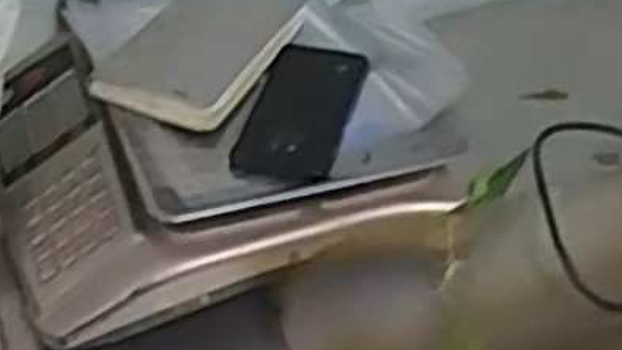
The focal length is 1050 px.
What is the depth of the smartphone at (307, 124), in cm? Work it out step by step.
Edge pixels: (325, 48), (273, 182)
Physical size across the line of sight ≈ 10.8 cm
Size in pixels = sqrt((325 - 273)^2 + (182 - 48)^2) = 144 px
Distance = focal length * physical size / size in pixels = 1050 * 10.8 / 144 = 78.8 cm
